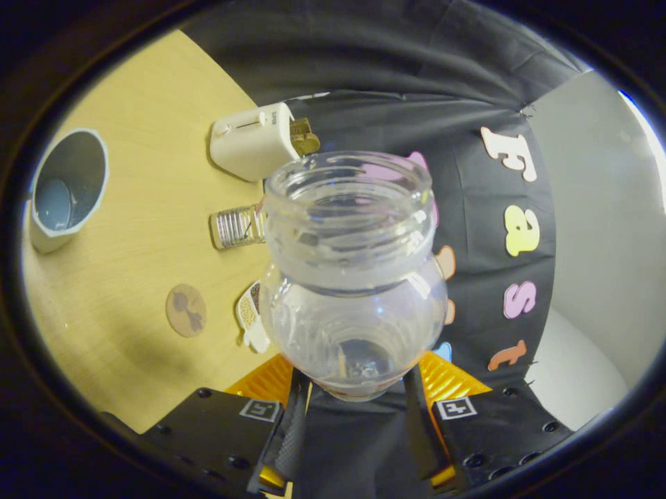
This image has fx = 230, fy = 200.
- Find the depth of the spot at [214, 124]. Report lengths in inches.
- approximately 13.8in
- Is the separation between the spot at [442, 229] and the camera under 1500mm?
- yes
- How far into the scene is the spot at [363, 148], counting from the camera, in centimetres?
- approximately 78.3cm
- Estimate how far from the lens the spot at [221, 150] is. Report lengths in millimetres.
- approximately 357mm
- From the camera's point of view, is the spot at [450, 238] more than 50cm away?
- yes
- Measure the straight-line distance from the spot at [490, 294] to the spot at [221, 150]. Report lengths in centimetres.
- approximately 103.7cm
